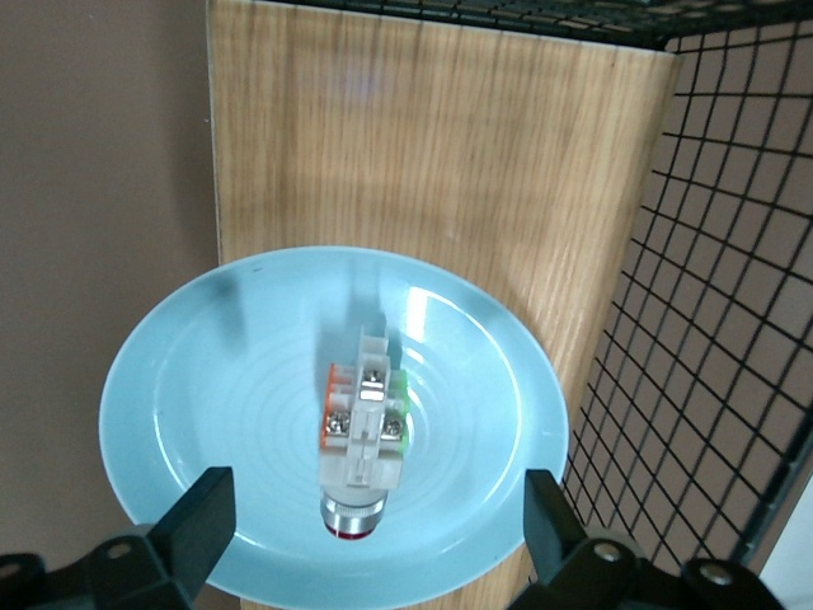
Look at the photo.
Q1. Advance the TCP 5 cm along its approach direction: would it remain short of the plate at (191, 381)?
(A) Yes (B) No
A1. (B)

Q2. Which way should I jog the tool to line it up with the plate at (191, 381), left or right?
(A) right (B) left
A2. (B)

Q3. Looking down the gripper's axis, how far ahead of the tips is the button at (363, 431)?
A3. 0.8 cm

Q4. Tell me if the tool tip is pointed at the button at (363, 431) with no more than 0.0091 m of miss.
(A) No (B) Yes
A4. (A)

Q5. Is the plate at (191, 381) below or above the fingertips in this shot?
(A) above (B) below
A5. (A)

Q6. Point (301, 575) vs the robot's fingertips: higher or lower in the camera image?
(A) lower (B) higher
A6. (A)

